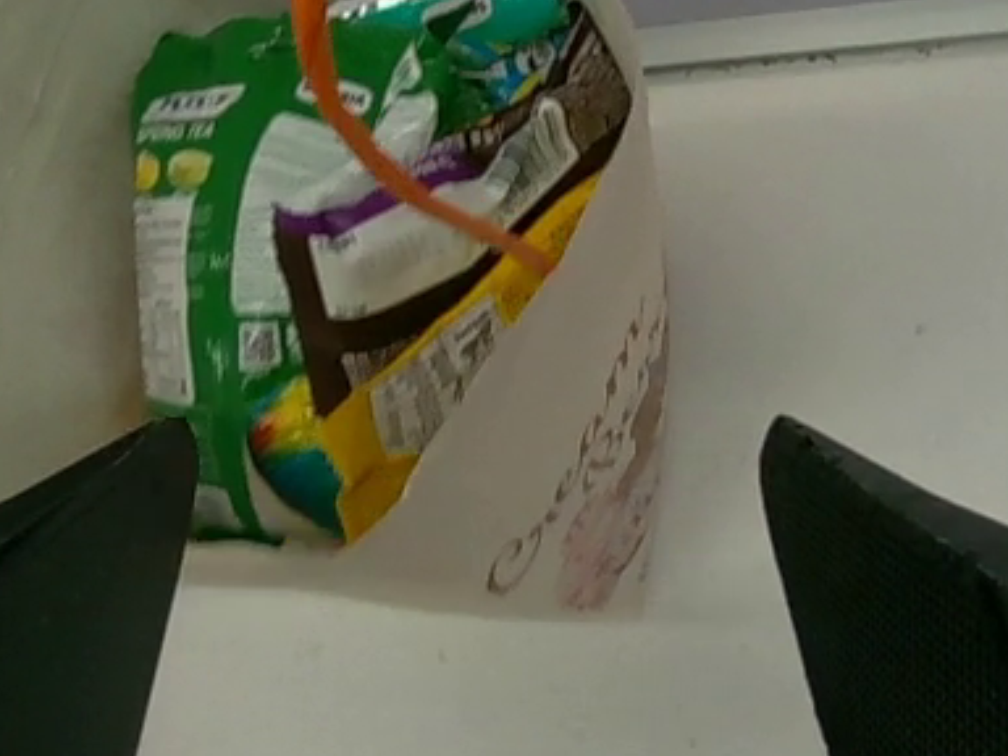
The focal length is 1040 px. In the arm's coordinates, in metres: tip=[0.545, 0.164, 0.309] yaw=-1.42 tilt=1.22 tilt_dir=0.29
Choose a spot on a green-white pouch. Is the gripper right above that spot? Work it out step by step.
Green-white pouch: at (185, 221)
Going straight down, the gripper lands at: (722, 564)
Error right in the image ≈ -0.117 m
Error up in the image ≈ 0.082 m
Image right, in the arm's axes = (cos(yaw), sin(yaw)) = (cos(-1.42), sin(-1.42)) = (0.150, -0.989)
Image up, in the arm's axes = (-sin(yaw), cos(yaw)) = (0.989, 0.150)
Move = error right × image right + error up × image up = -0.117 × (0.150, -0.989) + 0.082 × (0.989, 0.150) = (0.064, 0.128) m
New position = tip + move = (0.545, 0.164) + (0.064, 0.128) = (0.609, 0.292) m
Distance to move = √(0.064² + 0.128²) = 0.143 m
Lined up (within 0.02 m)? 0.143 ≥ 0.02, so no
